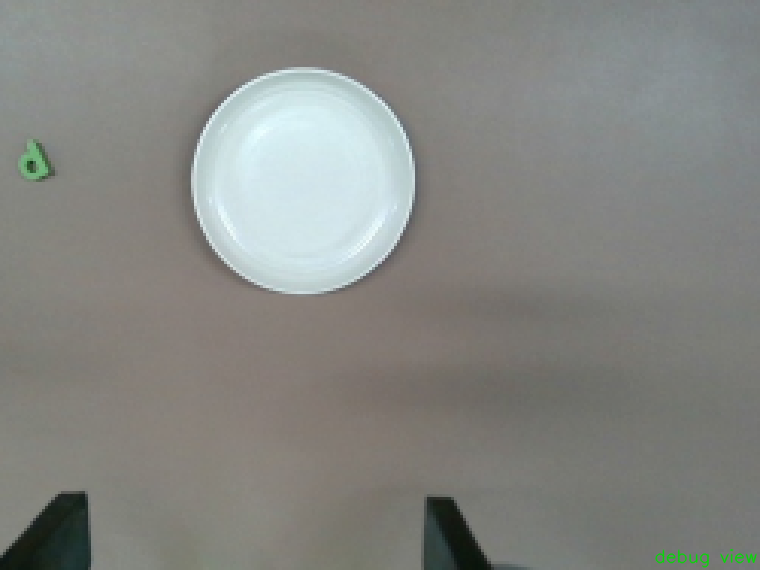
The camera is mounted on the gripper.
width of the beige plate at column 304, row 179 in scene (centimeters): 19.9
